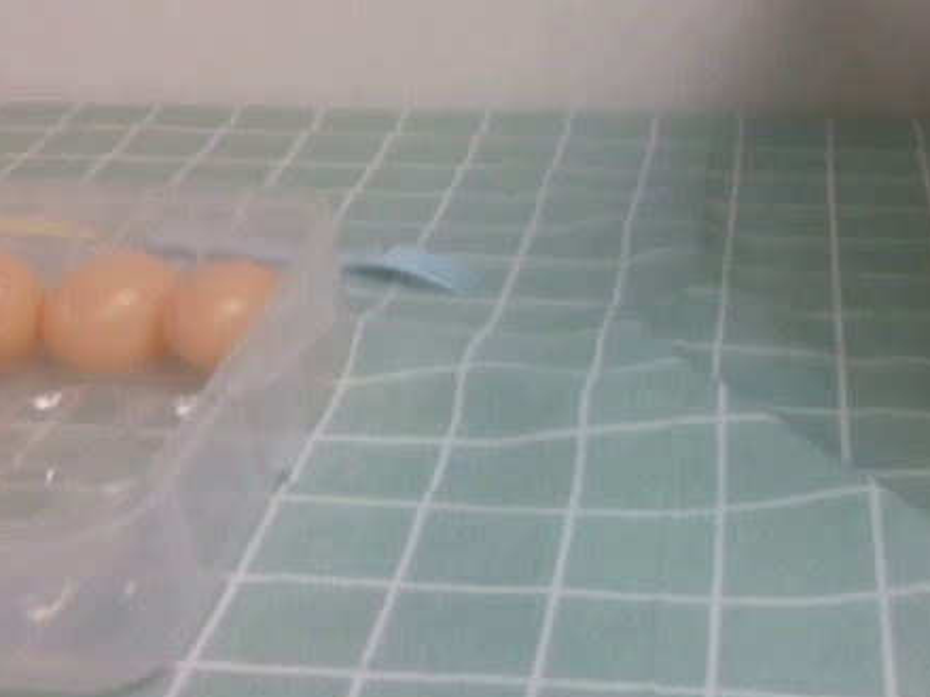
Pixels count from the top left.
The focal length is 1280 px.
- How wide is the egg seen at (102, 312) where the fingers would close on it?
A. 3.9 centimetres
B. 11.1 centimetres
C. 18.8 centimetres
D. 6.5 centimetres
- A
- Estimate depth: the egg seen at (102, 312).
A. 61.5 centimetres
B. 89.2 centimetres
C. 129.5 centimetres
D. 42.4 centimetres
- D
